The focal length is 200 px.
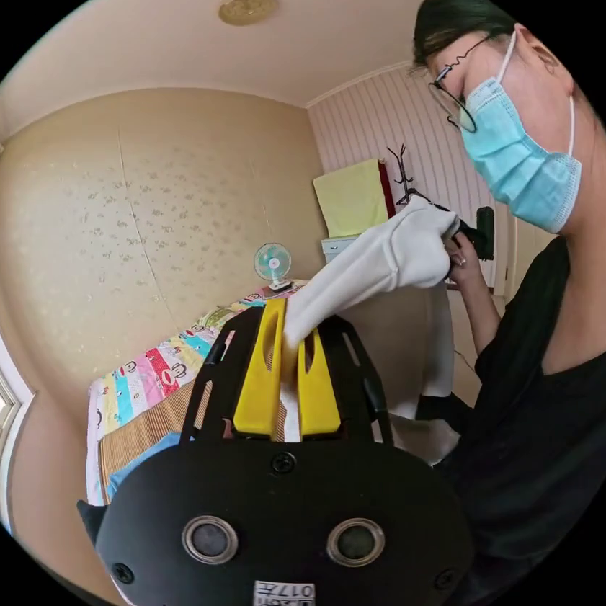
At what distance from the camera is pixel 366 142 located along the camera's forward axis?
296.6cm

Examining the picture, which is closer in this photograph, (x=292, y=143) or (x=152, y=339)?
(x=152, y=339)

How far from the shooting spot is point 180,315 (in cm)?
229.3

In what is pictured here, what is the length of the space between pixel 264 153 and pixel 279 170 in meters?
0.40

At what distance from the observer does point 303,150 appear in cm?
337.3

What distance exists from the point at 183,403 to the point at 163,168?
2.67m

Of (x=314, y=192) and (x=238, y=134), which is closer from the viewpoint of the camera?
(x=238, y=134)

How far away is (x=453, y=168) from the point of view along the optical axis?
2332 mm

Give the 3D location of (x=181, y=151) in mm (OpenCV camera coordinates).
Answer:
(-1592, -2031, 1946)

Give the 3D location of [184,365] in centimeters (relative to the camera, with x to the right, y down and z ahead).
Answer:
(-108.2, 57.1, 160.0)

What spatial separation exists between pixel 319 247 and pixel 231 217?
189.0 centimetres

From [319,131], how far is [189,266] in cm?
376.1

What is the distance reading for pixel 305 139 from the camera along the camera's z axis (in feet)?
11.05

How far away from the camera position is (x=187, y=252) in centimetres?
228.5

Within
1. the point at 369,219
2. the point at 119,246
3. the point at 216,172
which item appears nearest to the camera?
the point at 119,246

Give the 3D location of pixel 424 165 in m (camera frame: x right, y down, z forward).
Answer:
(2.059, -2.304, 2.602)

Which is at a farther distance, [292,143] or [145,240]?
[292,143]

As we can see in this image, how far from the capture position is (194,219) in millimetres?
2286

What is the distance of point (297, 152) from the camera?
3.28 m

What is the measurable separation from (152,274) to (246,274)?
1338 millimetres

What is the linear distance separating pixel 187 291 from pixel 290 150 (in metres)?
3.09

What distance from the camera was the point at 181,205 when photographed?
2130 millimetres

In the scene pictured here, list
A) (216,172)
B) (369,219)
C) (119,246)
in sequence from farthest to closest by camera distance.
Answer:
1. (369,219)
2. (216,172)
3. (119,246)
